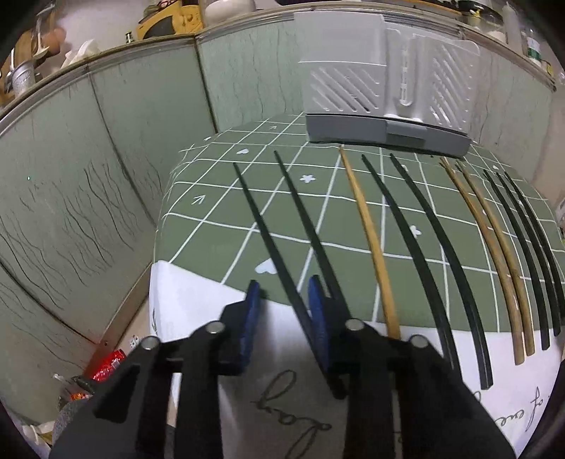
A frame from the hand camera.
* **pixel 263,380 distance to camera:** 3 inches
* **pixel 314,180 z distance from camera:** 8 inches
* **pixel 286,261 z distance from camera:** 6 inches
